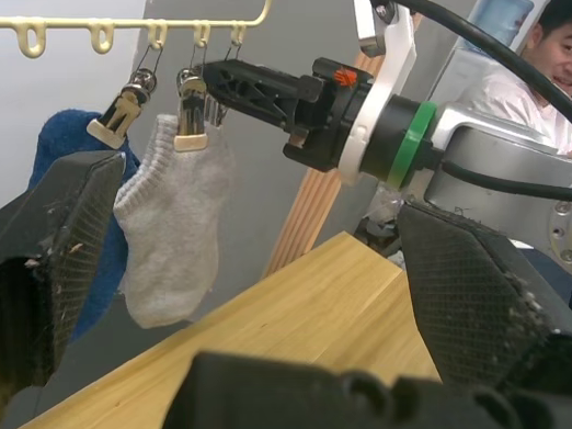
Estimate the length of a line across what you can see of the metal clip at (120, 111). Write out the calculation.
Real size: about 4.6 cm
Endpoints: (101, 141), (149, 69)
Apparent size = sqrt((149 - 101)^2 + (141 - 69)^2) = 87 px
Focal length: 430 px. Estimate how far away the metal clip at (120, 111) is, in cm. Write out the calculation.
Depth = focal length * real size / apparent size = 430 * 4.6 / 87 = 22.7 cm
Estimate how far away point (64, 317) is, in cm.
7.0
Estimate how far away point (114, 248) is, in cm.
28.1
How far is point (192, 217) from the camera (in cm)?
28.9
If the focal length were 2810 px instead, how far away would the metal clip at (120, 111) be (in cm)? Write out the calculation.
Depth = focal length * real size / apparent size = 2810 * 4.6 / 87 = 148.6 cm
